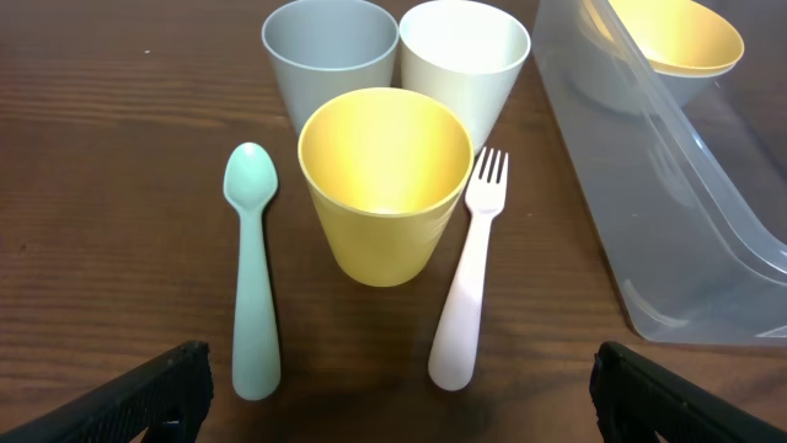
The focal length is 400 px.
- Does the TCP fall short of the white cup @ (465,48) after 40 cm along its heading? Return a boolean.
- False
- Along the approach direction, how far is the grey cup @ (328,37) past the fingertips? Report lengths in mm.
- ~206 mm
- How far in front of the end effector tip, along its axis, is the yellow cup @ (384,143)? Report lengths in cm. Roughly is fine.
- ~13 cm
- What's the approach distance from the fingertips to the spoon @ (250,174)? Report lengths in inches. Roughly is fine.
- ~7 in
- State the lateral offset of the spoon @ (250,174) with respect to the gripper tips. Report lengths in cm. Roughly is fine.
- 9 cm left
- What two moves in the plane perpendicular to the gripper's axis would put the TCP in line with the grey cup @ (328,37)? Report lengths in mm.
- 42 mm left, 67 mm up
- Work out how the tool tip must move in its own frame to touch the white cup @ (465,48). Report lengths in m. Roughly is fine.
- 0.05 m right, 0.06 m up, 0.21 m forward
